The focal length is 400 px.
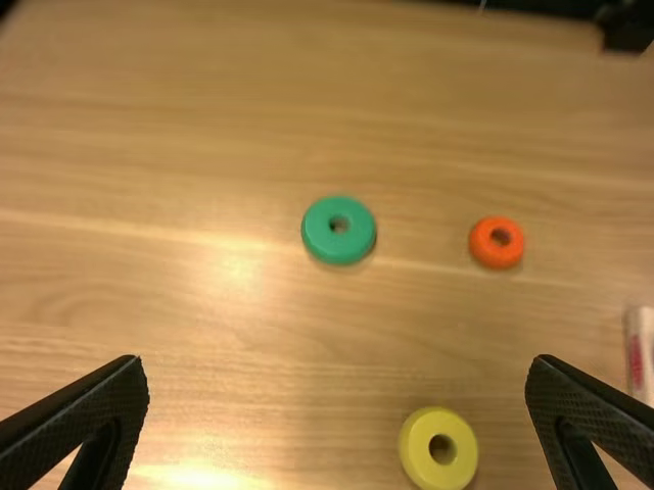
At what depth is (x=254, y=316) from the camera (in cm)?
29.3

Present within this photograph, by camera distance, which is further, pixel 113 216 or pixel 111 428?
pixel 113 216

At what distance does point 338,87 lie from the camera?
407 mm

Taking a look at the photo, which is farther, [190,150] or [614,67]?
[614,67]

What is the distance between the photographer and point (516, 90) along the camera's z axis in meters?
0.418

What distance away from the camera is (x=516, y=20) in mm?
474

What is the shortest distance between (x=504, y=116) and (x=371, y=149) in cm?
14.5

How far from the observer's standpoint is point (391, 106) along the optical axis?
1.305 ft

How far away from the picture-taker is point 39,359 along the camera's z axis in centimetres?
27.2

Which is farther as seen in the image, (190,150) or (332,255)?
(190,150)

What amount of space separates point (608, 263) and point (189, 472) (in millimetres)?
352

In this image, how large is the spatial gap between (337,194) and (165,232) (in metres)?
0.146

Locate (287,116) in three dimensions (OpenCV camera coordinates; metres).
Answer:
(-0.041, -0.122, 0.385)

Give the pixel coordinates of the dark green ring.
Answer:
(339, 251)

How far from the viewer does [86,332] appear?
282 mm

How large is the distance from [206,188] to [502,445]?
296 millimetres

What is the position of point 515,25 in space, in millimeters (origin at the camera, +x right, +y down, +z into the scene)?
(220, -260, 470)

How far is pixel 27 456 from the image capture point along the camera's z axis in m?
0.056
